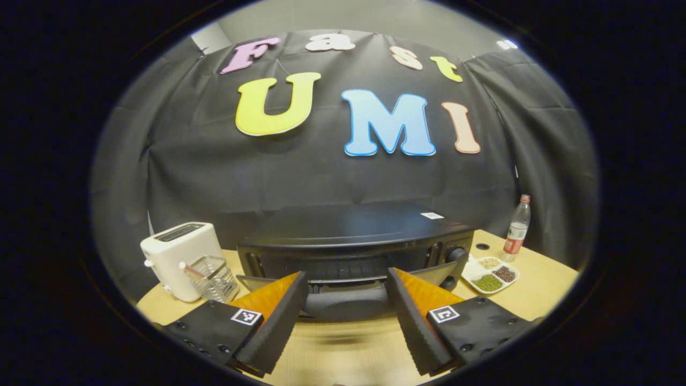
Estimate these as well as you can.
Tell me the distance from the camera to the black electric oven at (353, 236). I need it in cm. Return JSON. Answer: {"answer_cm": 22.5}
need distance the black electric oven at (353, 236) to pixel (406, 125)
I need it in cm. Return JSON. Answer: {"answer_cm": 57.9}
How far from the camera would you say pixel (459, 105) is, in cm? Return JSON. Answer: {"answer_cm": 62.1}
